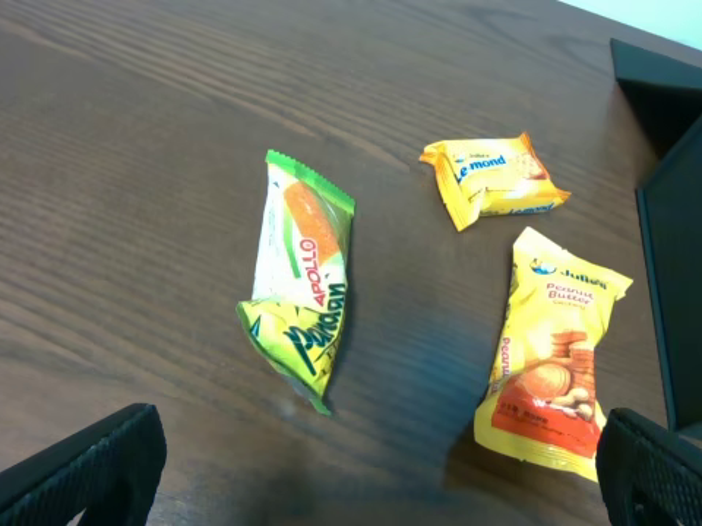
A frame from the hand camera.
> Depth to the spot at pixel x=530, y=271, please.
240 millimetres
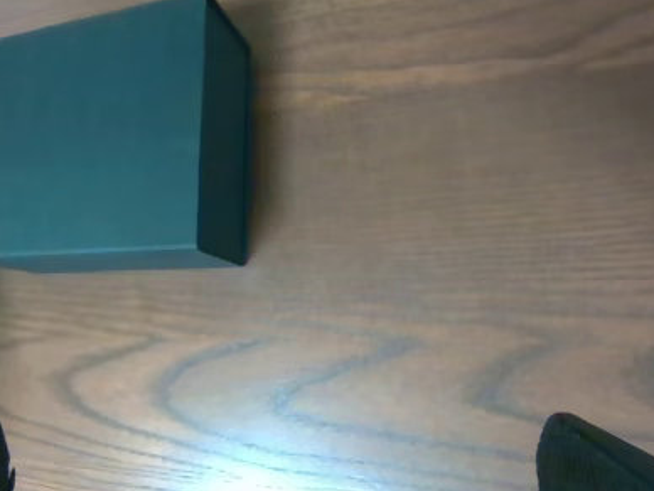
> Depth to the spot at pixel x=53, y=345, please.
446 millimetres
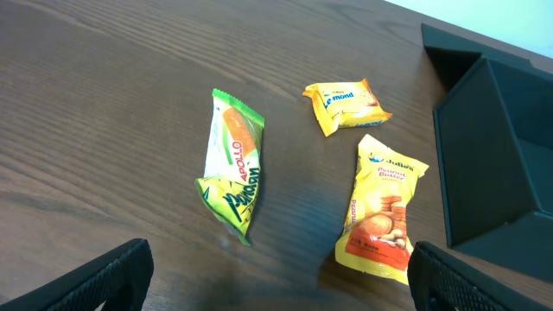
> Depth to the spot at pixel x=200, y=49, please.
327 millimetres
